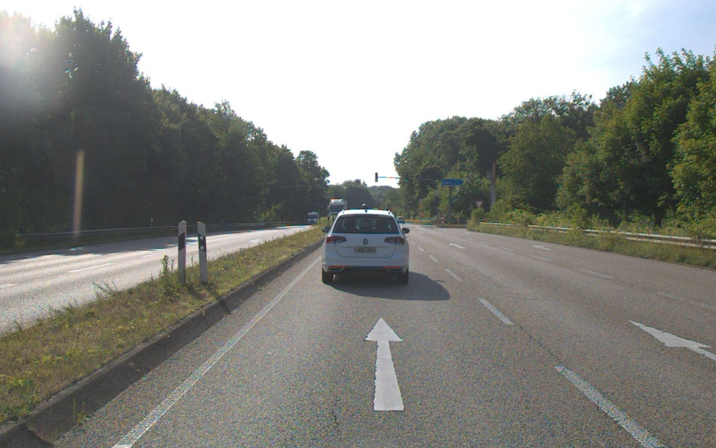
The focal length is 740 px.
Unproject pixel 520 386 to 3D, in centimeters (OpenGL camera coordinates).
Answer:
(143, -136, -649)

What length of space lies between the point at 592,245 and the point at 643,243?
5.11 m

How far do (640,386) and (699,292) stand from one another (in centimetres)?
836

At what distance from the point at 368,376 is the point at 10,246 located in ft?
107

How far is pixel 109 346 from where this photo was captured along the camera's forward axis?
7390 mm

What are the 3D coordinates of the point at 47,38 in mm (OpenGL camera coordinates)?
(-20210, 11515, -48987)

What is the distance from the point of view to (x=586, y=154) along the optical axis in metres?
42.2

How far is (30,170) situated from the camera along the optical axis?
154 feet

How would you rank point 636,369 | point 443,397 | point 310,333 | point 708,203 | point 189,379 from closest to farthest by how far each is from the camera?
1. point 443,397
2. point 189,379
3. point 636,369
4. point 310,333
5. point 708,203

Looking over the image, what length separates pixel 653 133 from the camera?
104ft

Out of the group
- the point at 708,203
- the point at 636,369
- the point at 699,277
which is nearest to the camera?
the point at 636,369

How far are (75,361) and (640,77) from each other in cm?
3366

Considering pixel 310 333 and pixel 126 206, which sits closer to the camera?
pixel 310 333

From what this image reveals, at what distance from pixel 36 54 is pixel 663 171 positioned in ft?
129

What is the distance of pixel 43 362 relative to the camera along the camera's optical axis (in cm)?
632

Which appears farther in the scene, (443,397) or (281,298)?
(281,298)

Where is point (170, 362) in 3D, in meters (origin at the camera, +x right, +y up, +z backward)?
(-1.86, -1.31, -7.48)

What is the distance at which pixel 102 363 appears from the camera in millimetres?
6678

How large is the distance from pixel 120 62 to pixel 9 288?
3883 cm

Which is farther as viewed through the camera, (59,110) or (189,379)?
(59,110)

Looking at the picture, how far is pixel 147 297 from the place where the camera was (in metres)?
10.9

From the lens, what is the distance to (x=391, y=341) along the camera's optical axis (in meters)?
8.70

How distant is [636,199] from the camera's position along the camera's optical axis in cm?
3306
